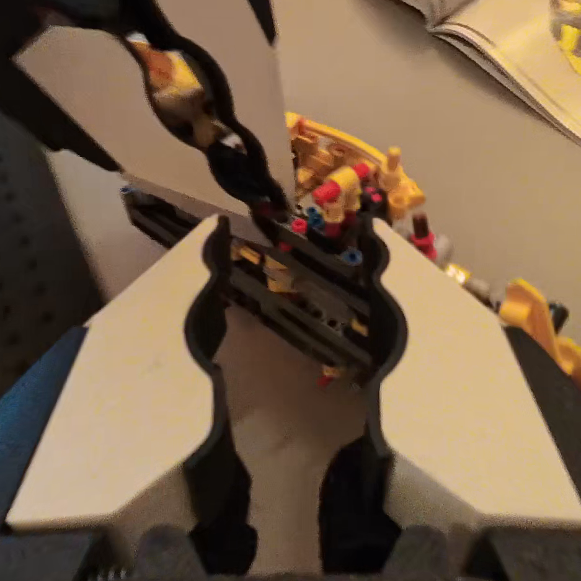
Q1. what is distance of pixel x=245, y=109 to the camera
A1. 16.1 centimetres

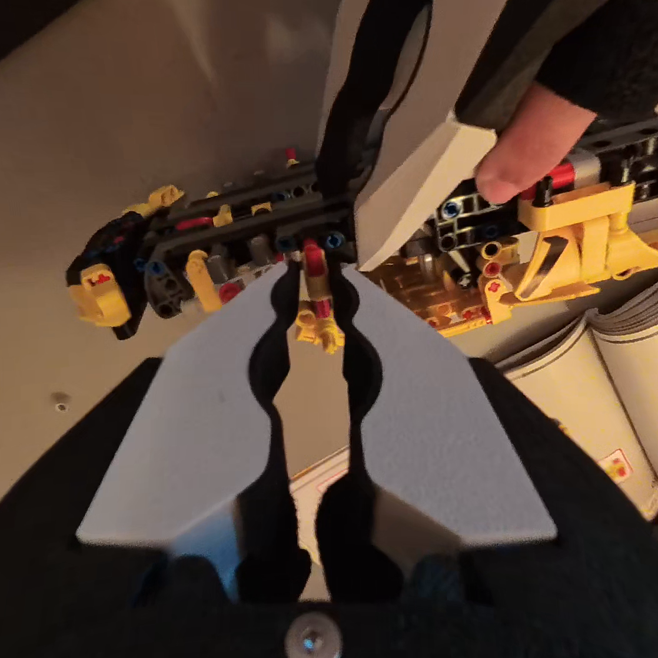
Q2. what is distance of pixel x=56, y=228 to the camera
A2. 24.6 centimetres

